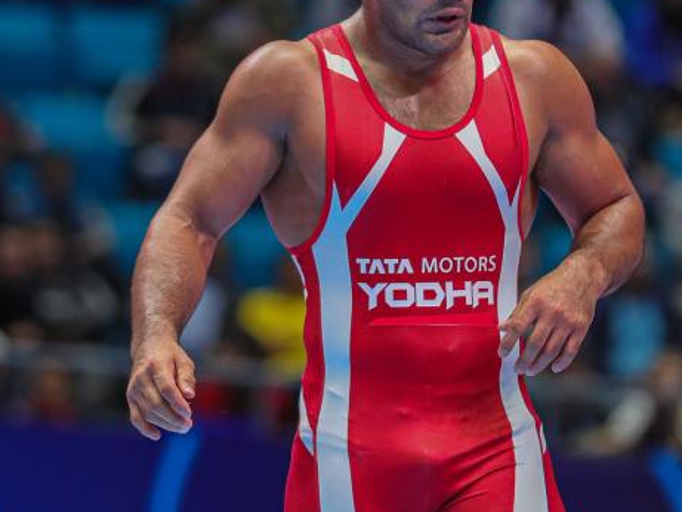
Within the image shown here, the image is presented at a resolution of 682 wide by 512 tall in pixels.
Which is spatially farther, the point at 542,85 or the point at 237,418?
the point at 237,418

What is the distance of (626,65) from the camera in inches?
629

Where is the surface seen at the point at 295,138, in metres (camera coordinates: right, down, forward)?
(-0.13, -0.33, 5.91)

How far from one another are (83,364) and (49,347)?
915 mm

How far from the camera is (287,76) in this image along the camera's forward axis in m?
5.93

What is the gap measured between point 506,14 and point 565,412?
182 inches

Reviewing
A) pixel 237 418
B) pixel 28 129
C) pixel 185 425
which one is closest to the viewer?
pixel 185 425

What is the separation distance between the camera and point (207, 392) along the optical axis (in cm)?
1206

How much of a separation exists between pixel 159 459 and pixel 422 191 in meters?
5.57

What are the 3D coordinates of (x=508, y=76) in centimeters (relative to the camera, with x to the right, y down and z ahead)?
(49, -52, 605)

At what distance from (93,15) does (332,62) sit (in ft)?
36.9

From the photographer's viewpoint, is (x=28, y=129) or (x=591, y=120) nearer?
(x=591, y=120)

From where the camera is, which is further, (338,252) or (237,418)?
(237,418)

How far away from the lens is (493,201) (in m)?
5.91

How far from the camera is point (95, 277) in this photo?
13.5m

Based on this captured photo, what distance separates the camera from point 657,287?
13823mm

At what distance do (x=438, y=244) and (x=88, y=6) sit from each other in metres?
11.6

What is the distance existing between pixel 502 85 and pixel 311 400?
3.50 ft

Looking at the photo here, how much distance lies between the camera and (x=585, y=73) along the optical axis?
48.8ft

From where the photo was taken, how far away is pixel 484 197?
5898 millimetres

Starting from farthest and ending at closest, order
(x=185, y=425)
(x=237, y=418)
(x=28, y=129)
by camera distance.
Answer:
(x=28, y=129) > (x=237, y=418) > (x=185, y=425)

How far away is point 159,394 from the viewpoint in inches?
211

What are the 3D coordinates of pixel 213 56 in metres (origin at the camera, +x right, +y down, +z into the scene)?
(-0.94, -1.47, 15.38)
